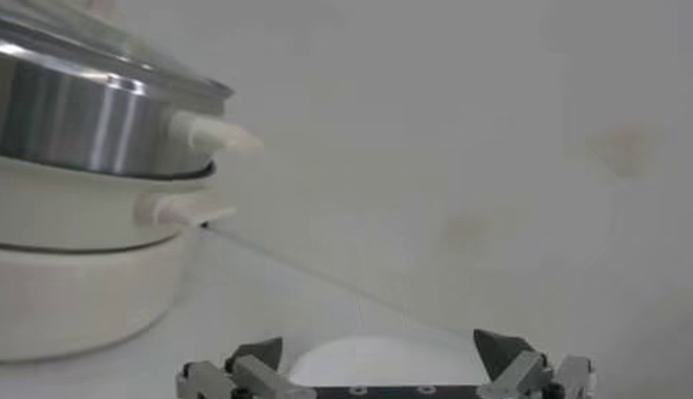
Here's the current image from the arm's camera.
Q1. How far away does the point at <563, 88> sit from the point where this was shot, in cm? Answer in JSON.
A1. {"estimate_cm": 60.6}

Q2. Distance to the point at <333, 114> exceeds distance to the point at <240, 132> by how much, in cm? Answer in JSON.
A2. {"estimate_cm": 28.5}

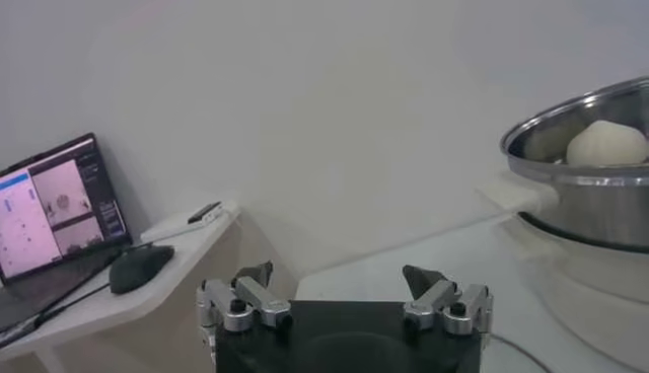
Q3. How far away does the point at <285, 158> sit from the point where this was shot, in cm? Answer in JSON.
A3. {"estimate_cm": 68.0}

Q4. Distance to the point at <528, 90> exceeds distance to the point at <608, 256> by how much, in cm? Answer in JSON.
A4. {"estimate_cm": 32.5}

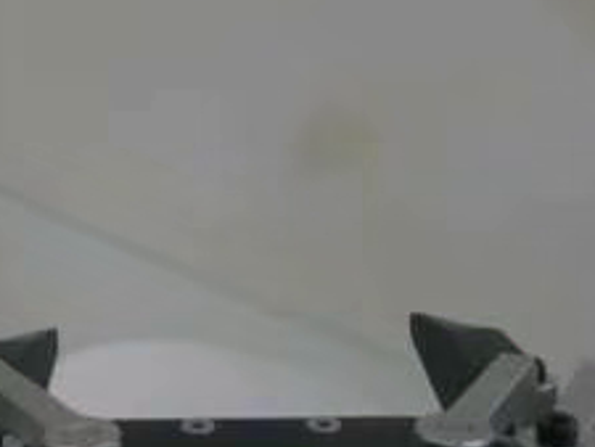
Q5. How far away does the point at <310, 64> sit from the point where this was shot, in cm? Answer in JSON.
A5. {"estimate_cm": 64.5}

